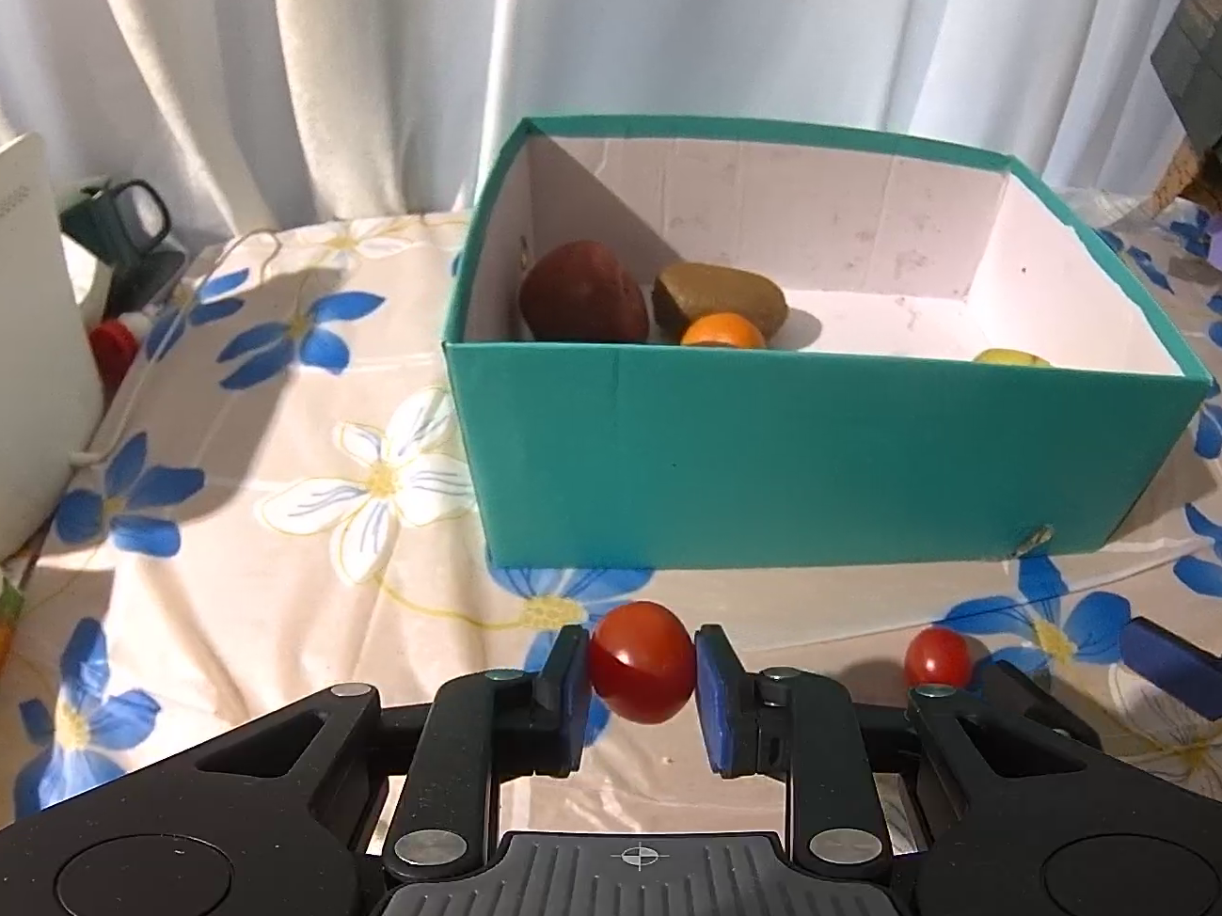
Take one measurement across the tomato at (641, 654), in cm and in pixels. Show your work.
True span ≈ 2.5 cm
Endpoints: (641, 601), (641, 724)
Span in pixels = 724 - 601 = 123 px
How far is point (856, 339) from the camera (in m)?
0.377
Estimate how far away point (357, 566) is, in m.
0.269
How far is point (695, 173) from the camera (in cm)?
35.5
